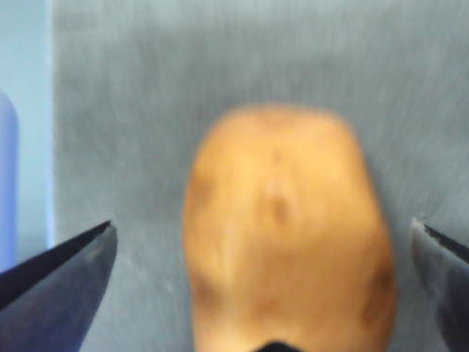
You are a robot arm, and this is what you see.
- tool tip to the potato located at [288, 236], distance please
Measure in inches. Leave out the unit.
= 1.0
